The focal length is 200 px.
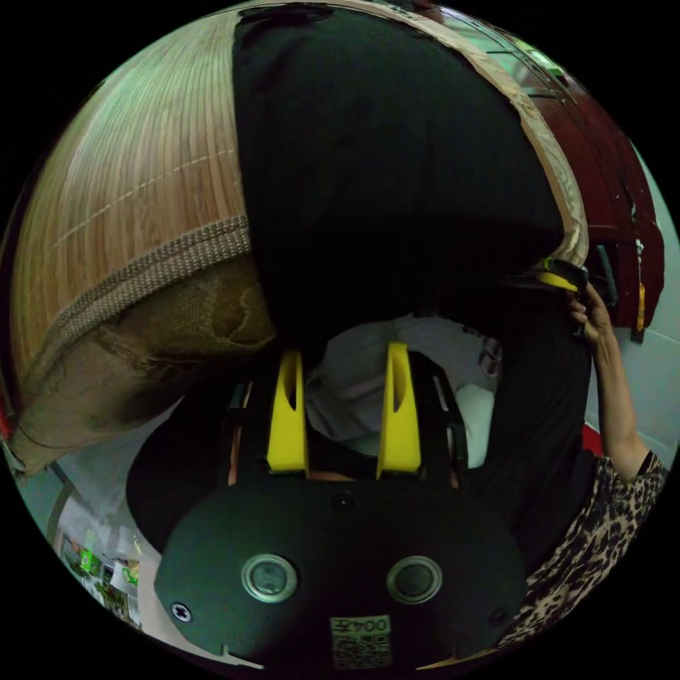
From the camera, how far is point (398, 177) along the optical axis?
7.6cm
